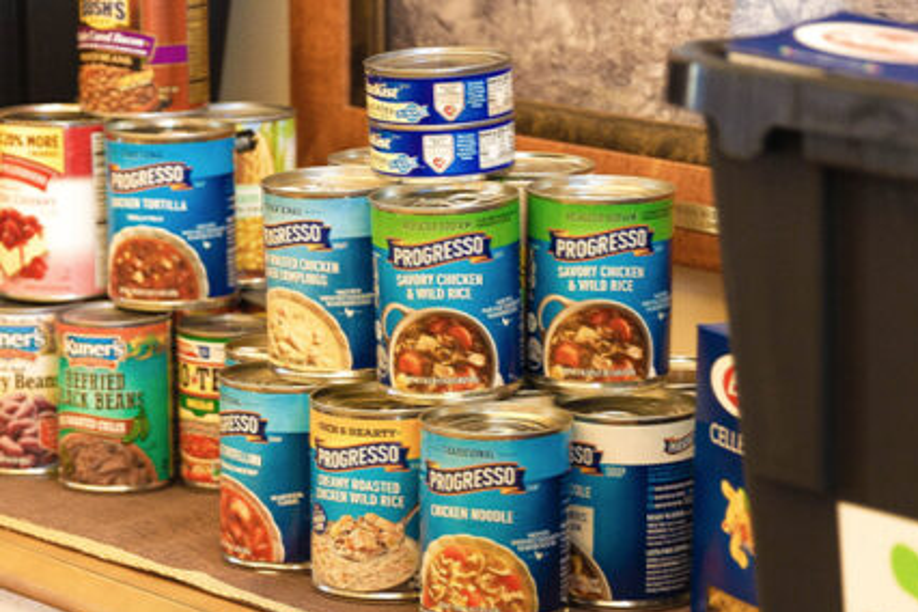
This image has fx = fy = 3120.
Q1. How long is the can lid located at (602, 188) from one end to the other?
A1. Probably 0.08 metres.

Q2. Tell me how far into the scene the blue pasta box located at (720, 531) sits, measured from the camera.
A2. 1.54 metres or so.

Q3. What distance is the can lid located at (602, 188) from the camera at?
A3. About 1.72 metres.

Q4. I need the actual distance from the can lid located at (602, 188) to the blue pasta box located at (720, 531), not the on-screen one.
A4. I'd say 0.27 metres.

